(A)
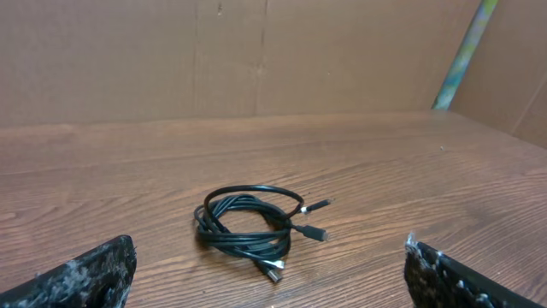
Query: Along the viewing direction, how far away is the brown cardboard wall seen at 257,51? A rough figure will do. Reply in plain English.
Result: The depth is 61 centimetres.
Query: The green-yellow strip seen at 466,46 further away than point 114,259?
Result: Yes
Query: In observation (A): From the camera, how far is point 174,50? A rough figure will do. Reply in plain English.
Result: I'd say 54 centimetres.
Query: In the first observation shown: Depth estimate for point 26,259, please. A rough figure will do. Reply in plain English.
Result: 27 centimetres, roughly.
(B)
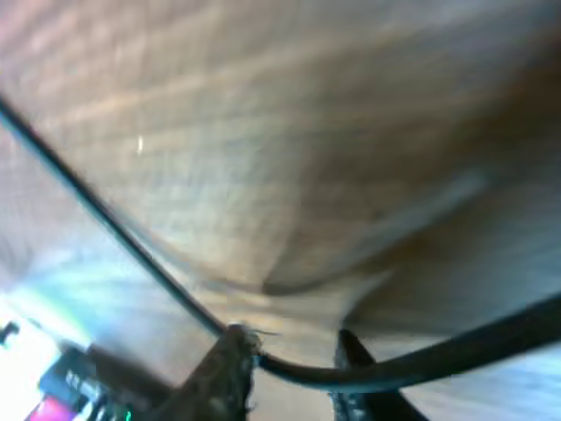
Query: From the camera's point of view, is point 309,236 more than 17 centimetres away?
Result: No
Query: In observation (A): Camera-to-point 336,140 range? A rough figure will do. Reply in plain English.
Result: 62 centimetres or so.
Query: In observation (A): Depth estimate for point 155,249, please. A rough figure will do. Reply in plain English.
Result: Its depth is about 30 centimetres.
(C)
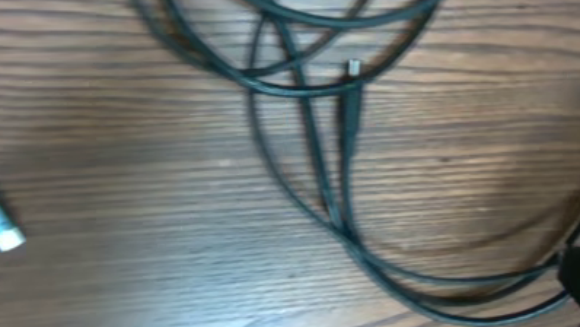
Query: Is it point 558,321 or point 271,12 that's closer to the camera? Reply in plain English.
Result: Pretty sure it's point 271,12.
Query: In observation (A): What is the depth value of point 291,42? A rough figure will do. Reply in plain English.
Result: The camera is 64 centimetres from point 291,42.
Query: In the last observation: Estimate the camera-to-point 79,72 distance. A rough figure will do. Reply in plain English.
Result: About 19 centimetres.
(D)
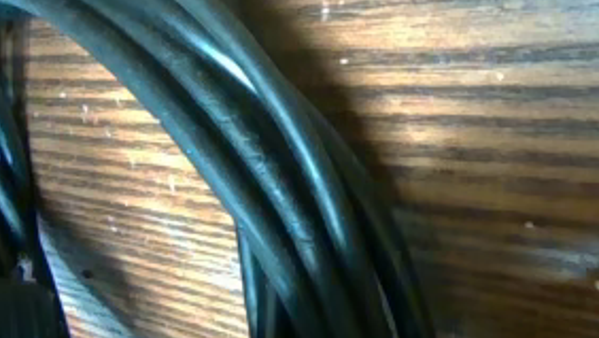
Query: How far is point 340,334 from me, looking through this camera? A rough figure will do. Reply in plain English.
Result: 9 centimetres, roughly.
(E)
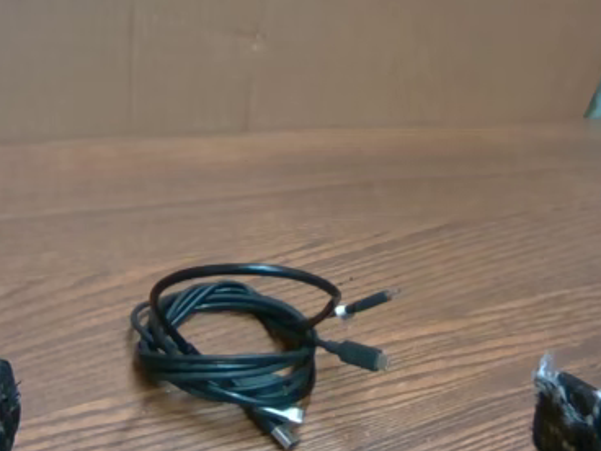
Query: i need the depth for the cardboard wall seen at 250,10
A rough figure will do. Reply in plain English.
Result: It's roughly 60 centimetres from the lens.
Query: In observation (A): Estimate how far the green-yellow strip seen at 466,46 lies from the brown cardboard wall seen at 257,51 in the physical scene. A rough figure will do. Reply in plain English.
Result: That's roughly 75 centimetres.
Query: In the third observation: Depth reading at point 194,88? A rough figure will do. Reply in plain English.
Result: It's roughly 19 centimetres from the lens.
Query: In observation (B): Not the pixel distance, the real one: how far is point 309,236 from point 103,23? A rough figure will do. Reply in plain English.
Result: Somewhere around 5 centimetres.
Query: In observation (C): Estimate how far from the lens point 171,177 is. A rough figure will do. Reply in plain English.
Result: Roughly 20 centimetres.
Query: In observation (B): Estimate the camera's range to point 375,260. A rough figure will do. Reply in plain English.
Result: Depth: 7 centimetres.
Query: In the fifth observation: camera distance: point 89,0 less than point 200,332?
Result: No
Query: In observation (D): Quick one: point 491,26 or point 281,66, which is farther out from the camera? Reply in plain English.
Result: Point 281,66, I'd say.
